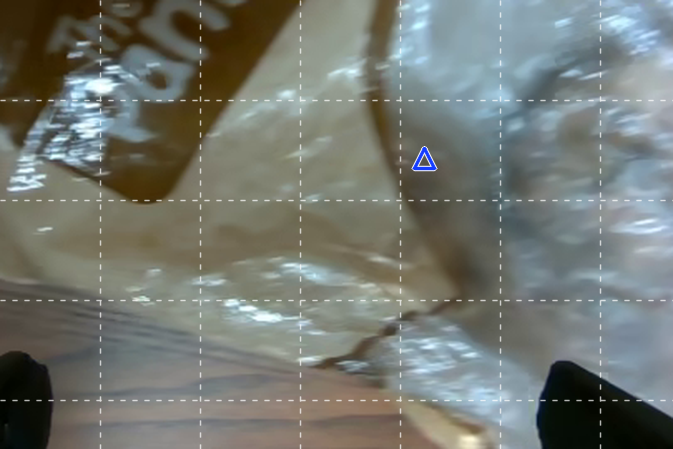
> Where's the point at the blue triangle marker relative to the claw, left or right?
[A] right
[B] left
A
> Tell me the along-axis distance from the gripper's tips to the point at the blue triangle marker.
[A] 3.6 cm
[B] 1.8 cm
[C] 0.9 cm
A
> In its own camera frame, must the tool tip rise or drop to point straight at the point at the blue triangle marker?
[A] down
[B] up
B
